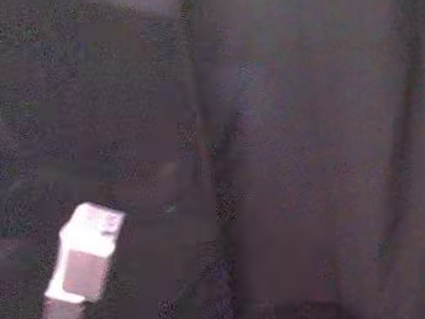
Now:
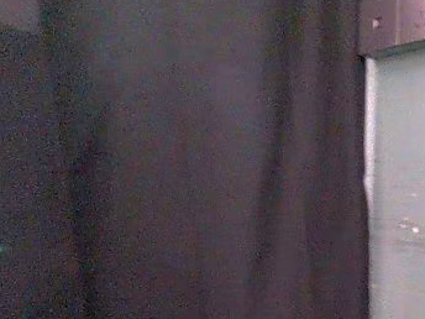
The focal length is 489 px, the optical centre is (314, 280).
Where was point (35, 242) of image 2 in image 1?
[184, 222]
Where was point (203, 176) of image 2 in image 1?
[333, 148]
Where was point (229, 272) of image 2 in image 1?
[360, 243]
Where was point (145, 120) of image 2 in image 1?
[276, 97]
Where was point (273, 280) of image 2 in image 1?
[405, 249]
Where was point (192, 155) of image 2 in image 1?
[322, 127]
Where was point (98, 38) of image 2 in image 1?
[231, 20]
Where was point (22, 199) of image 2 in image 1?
[172, 183]
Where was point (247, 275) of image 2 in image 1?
[378, 245]
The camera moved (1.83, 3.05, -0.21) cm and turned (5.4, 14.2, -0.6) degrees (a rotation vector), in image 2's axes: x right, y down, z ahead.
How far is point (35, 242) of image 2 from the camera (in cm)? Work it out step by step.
Match in image 1: (184, 222)
Lens distortion: small
Corrected for the turn = (184, 222) rotated by (-5.4, -14.2, 0.6) degrees = (44, 263)
Parallax in y = 263 − 242 = 21 px
Pixels from centre = 263 − 280 = -17 px
Depth = (focal length × move down − pixels from centre × move ahead) / parallax = (489 × 3.05 − (-17) × (-0.21)) / 21 = (1491.45 − 3.57) / 21 = 1487.88 / 21 = 70.9 cm
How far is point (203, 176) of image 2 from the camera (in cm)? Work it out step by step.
Match in image 1: (333, 148)
Lens distortion: small
Corrected for the turn = (333, 148) rotated by (-5.4, -14.2, 0.6) degrees = (212, 194)
Parallax in y = 194 − 176 = 18 px
Pixels from centre = 194 − 280 = -86 px
Depth = (focal length × move down − pixels from centre × move ahead) / parallax = (489 × 3.05 − (-86) × (-0.21)) / 18 = (1491.45 − 18.06) / 18 = 1473.39 / 18 = 81.9 cm
